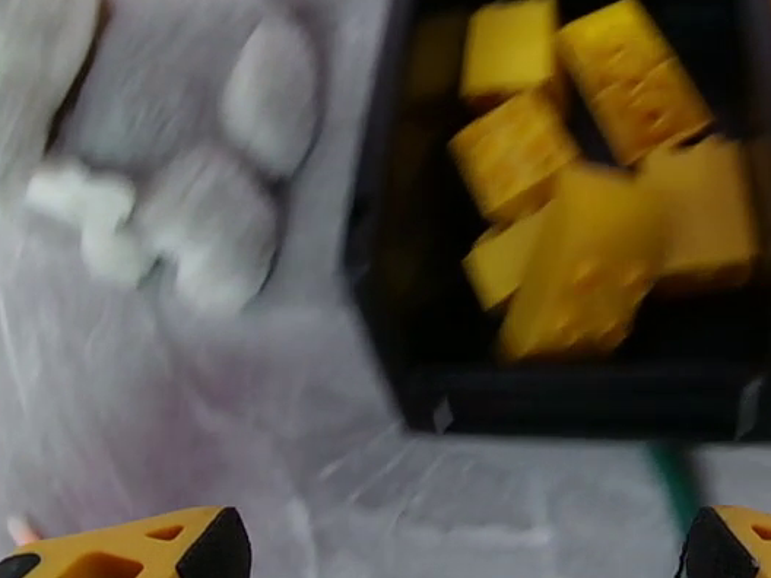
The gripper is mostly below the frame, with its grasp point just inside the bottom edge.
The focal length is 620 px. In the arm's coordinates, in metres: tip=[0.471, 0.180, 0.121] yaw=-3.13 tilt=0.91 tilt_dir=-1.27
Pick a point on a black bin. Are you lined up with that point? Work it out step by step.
Black bin: at (710, 367)
Spot straight below the gripper: (584, 505)
Gap right in the picture ≈ 0.042 m
Gap up in the picture ≈ 0.037 m
Picture right, in the arm's axes = (cos(yaw), sin(yaw)) = (cos(-3.13), sin(-3.13)) = (-1.000, -0.012)
Picture up, in the arm's axes = (-sin(yaw), cos(yaw)) = (0.012, -1.000)
Move = gap right · picture right + gap up · picture up = 0.042 · (-1.000, -0.012) + 0.037 · (0.012, -1.000) = (-0.042, -0.038) m
Target = tip + move = (0.471, 0.180) + (-0.042, -0.038) = (0.429, 0.142) m
Distance to move = √((-0.042)² + (-0.038)²) = 0.057 m
Lined up (within 0.02 m)? 0.057 ≥ 0.02, so no
